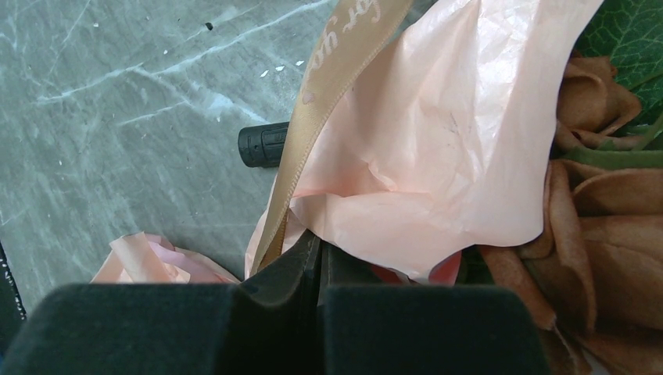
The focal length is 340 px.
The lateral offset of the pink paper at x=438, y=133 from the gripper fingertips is 1.4 in right.
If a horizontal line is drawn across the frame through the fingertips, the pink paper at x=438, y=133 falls above it.
